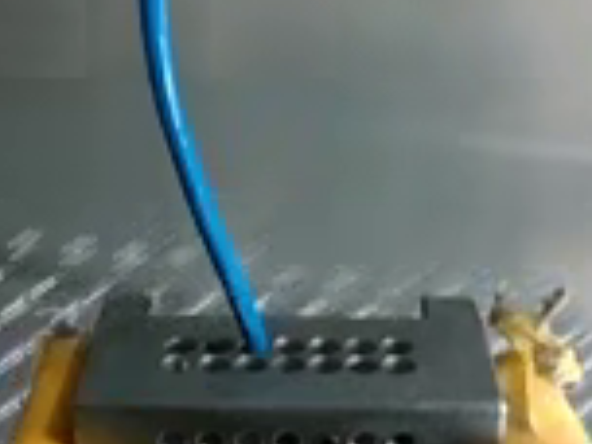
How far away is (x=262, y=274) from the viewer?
468 mm

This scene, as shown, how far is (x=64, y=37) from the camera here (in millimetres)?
442

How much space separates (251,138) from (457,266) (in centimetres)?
9.5

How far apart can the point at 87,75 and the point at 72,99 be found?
11 mm

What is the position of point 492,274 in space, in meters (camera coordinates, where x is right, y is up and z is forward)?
(0.077, -0.021, 0.459)

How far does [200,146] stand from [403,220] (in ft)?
0.272

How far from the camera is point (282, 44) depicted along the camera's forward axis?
1.447 ft

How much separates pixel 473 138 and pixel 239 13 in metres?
0.098

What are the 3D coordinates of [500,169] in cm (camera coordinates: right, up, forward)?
(7.7, 2.0, 44.8)

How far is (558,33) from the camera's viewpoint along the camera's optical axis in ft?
1.428

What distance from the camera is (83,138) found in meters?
0.451

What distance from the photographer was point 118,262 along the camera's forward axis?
0.463 m

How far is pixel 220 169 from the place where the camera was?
17.91 inches

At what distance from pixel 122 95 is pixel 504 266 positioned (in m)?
0.161

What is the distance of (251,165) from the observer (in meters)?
0.453

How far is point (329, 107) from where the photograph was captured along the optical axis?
44.6 cm

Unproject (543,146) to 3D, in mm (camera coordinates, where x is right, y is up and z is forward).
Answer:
(93, 28, 445)

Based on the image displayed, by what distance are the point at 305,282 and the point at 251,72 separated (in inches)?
3.33
